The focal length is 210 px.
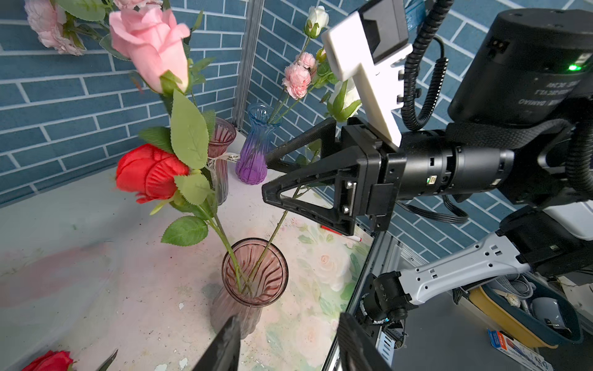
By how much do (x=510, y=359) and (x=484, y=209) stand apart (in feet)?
1.426

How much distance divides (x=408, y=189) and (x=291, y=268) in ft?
1.467

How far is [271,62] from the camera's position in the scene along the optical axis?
2.413 ft

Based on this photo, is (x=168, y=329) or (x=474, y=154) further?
(x=168, y=329)

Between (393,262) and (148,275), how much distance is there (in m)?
0.709

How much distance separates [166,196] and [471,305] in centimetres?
93.9

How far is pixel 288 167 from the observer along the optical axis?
20.5cm

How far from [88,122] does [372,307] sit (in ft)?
2.607

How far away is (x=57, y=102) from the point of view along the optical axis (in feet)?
1.394

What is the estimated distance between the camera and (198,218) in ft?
0.739

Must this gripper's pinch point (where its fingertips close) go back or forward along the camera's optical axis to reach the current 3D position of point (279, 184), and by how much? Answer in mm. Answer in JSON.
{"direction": "forward", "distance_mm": 75}

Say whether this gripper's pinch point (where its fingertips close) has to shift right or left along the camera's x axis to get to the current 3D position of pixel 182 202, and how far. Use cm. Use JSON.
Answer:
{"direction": "left", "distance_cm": 10.1}

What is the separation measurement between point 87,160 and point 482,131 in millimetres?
759

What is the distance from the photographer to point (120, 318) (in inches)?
15.22

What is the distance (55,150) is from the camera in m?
0.466

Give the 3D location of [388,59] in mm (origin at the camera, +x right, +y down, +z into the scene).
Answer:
(60, -80, 124)

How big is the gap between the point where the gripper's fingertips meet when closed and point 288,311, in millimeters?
444

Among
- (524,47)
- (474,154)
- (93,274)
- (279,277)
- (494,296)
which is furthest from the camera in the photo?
(494,296)

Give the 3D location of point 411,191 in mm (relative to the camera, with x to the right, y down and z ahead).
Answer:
(99, -8, 167)

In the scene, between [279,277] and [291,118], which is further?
[291,118]

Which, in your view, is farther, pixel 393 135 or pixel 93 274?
pixel 93 274

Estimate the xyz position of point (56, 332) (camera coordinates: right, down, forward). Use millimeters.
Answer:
(-394, 203, 349)

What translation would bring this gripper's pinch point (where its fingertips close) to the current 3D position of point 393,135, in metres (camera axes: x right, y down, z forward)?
(0.079, -0.097, 0.059)

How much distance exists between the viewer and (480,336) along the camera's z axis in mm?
635

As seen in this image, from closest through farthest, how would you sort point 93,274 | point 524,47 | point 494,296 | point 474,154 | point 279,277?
point 524,47 → point 474,154 → point 279,277 → point 93,274 → point 494,296

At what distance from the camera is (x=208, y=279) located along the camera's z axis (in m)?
0.479

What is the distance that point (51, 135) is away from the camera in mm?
446
